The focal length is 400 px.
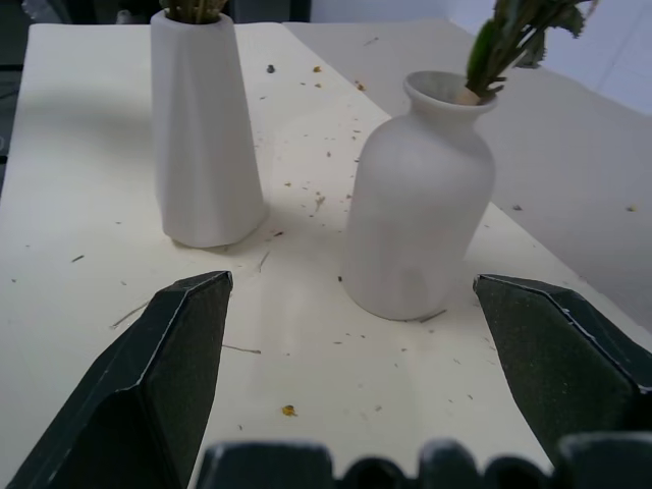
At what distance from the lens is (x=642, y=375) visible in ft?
0.192

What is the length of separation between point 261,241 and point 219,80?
0.412ft

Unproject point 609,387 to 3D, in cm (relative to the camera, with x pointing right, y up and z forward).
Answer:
(4.5, -2.2, 6.1)

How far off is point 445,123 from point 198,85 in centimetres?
13.5

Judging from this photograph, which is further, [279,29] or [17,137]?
[279,29]

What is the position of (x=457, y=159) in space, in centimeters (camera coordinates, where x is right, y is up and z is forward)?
(6.8, 4.2, 19.9)

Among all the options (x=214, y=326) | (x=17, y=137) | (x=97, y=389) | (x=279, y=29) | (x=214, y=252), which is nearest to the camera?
(x=97, y=389)

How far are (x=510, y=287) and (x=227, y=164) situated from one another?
20.3 centimetres

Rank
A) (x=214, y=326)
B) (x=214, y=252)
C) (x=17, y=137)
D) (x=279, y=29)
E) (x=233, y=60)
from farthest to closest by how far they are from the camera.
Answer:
(x=279, y=29) > (x=17, y=137) > (x=214, y=252) > (x=233, y=60) > (x=214, y=326)

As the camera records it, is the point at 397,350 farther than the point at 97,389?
Yes

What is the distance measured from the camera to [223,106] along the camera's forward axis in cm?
23.4

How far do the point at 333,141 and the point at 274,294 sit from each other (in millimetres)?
224

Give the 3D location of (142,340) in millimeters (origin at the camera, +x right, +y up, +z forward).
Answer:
(-29, -16, 64)

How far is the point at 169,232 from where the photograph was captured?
0.285 metres

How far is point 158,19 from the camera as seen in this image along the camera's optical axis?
0.684 feet

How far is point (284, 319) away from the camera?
0.266 m

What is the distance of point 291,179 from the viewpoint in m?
0.376

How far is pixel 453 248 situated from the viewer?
230 mm

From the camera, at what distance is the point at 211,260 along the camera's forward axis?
29.2 centimetres

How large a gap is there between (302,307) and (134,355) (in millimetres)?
215

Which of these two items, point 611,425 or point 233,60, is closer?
point 611,425

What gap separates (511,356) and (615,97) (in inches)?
27.08

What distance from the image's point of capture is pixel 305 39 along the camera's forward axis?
2.234 ft
